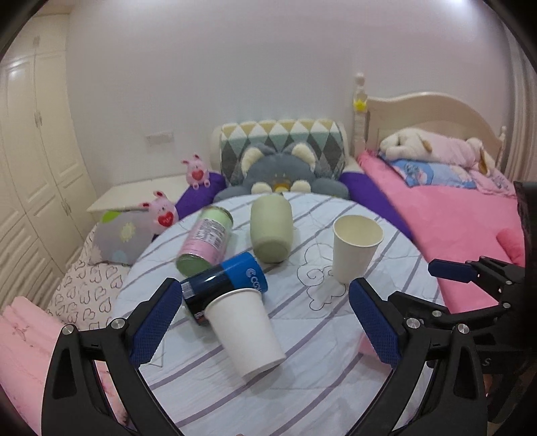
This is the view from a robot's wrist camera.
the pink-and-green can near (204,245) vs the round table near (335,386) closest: round table
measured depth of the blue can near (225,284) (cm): 23.2
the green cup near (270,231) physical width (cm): 7.0
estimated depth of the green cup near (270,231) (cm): 30.6
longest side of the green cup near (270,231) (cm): 12.2
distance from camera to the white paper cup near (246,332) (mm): 181
